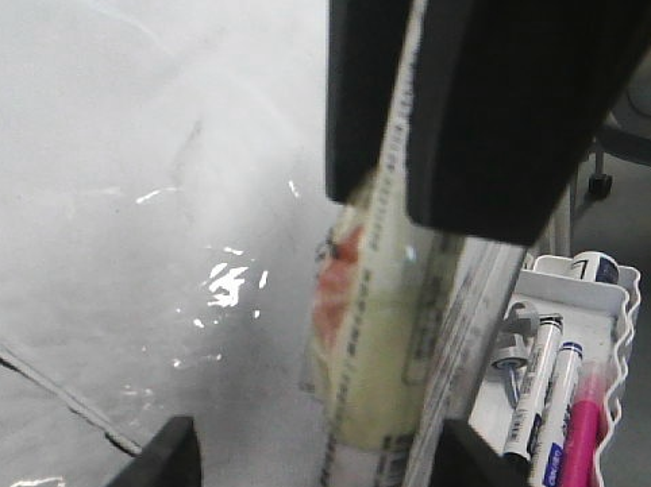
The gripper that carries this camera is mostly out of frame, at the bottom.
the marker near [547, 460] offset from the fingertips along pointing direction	21.9 cm
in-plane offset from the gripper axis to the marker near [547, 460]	Right 13.5 cm and down 15.9 cm
